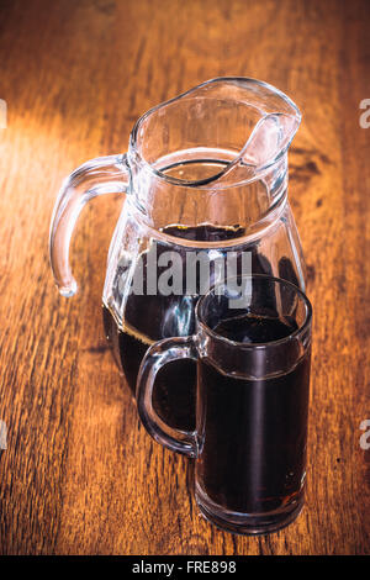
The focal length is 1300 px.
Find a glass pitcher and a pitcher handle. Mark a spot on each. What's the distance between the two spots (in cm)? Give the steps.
Glass pitcher: at (185, 219), depth ~ 78.0 cm
Pitcher handle: at (73, 205), depth ~ 81.0 cm
Gap across the image ~ 7.1 cm
Depth gap = 81.0 - 78.0 = 3.0 cm
Straight-line distance = sqrt(gap across the image**2 + depth gap**2) = sqrt(7.1**2 + 3.0**2) = 7.7 cm
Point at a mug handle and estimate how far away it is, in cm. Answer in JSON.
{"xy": [146, 394], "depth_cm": 77.5}
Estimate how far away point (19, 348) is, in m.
0.916
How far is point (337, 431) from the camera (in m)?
0.852
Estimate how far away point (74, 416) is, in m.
0.864
